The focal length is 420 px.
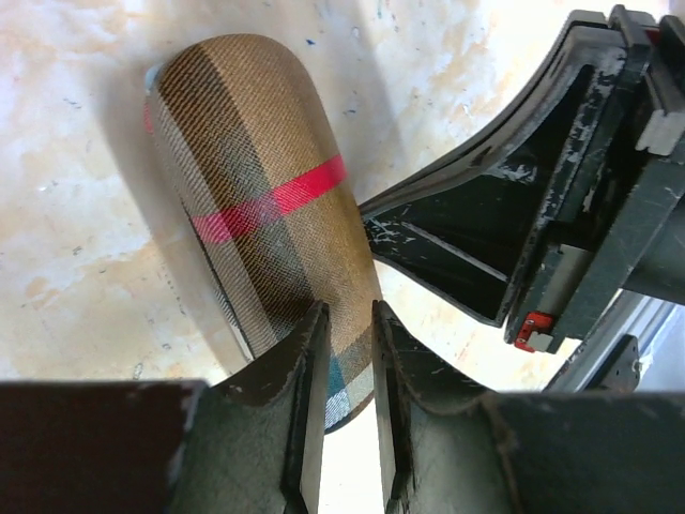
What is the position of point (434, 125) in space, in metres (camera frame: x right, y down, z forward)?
(0.047, -0.072, 0.227)

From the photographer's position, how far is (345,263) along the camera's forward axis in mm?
156

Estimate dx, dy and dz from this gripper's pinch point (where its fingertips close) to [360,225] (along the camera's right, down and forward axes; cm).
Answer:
(0.4, -3.2, 1.7)

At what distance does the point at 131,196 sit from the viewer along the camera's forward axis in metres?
0.145

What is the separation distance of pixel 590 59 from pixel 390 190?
0.090 m

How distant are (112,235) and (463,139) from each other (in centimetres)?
19.0

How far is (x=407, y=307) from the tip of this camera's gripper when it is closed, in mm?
94

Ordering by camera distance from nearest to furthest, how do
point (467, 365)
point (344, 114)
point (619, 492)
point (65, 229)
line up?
point (619, 492), point (65, 229), point (344, 114), point (467, 365)

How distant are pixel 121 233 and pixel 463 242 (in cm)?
12.3

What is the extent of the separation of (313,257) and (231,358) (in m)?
0.065

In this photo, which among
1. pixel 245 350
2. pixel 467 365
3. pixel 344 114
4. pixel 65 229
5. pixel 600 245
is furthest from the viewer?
pixel 467 365

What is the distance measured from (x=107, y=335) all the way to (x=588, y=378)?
0.415m

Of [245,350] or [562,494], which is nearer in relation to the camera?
[562,494]

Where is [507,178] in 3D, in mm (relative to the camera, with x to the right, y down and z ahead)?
(49, -24, 128)

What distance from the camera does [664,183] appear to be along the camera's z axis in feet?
0.318

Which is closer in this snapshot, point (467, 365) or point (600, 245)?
point (600, 245)

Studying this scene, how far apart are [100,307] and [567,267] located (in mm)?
154

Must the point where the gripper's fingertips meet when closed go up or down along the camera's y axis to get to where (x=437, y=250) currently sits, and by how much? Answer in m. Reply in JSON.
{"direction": "up", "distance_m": 0.022}

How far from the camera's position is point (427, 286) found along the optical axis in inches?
6.83

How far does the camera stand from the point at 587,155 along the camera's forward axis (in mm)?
109

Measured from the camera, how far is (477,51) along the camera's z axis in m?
0.239

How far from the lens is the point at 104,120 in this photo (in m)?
0.137

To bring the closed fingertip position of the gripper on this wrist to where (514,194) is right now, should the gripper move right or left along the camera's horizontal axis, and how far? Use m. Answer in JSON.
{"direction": "right", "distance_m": 0.052}

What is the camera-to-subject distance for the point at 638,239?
107 millimetres

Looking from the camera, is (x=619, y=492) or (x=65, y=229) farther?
(x=65, y=229)

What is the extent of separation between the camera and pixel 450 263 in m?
0.165

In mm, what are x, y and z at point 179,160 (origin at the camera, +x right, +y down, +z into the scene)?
(-51, -29, 126)
